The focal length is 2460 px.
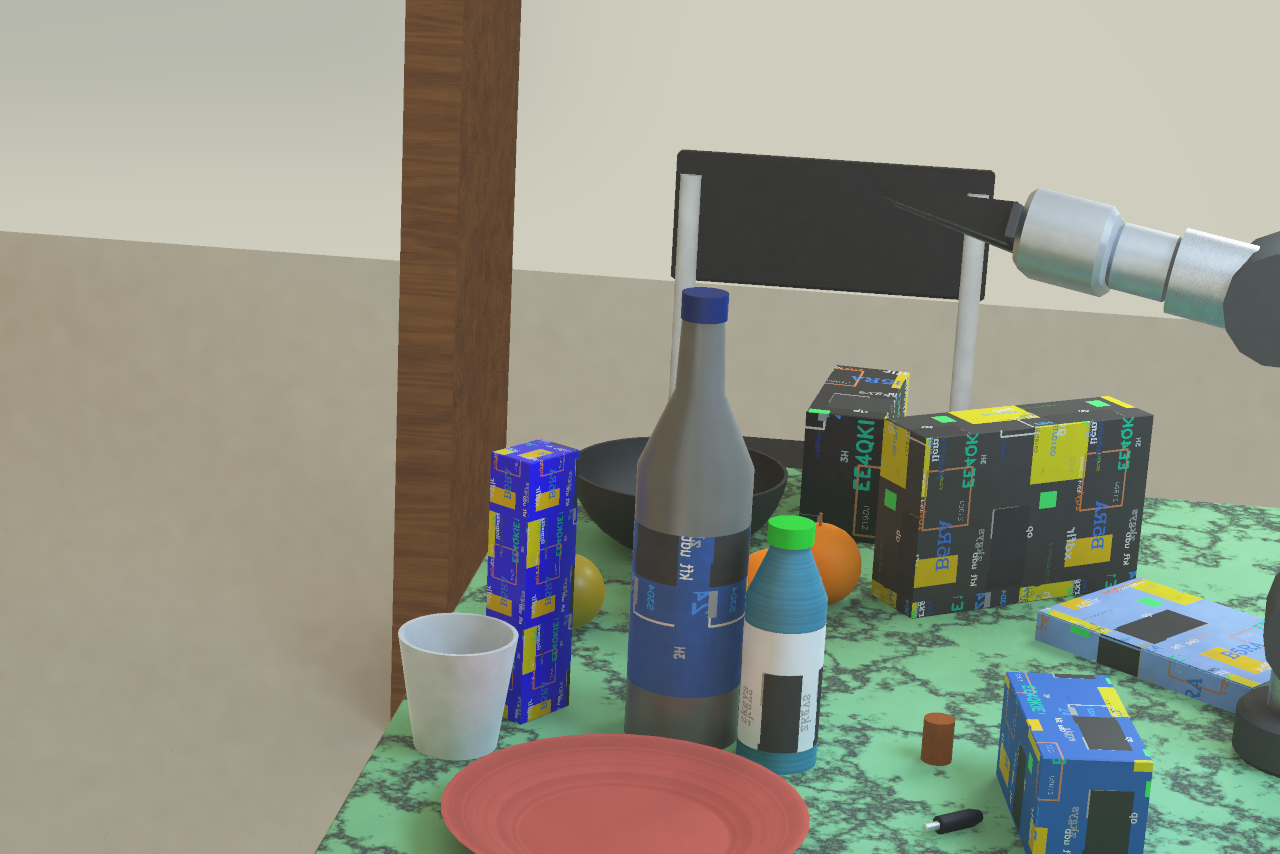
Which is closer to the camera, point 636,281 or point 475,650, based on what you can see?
point 475,650

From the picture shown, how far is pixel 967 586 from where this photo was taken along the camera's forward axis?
1.889 meters

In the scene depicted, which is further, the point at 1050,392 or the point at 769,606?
the point at 1050,392

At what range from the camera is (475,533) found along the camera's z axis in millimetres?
3604

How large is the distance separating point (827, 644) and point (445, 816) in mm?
445

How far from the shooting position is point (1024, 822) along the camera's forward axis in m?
1.495

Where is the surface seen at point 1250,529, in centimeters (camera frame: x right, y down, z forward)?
(52.8, 8.9, 212.7)

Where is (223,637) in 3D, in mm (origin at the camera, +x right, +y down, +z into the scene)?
(-646, 326, 3814)

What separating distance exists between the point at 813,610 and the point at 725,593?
61 mm

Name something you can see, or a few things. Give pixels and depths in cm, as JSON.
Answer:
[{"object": "cylinder", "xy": [937, 739], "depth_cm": 160.5}, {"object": "bottle", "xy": [783, 652], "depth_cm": 156.1}]

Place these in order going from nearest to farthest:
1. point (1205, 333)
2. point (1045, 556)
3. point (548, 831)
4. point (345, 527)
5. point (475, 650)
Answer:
point (548, 831) → point (475, 650) → point (1045, 556) → point (345, 527) → point (1205, 333)

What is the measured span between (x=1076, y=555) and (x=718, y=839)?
55.9 centimetres

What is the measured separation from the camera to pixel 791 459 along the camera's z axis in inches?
129.21

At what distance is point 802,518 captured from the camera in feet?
5.162

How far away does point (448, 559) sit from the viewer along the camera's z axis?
133.96 inches

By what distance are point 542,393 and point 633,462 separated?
3.200 metres

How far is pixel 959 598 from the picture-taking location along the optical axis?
6.196 ft

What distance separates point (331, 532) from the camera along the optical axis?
4.319m
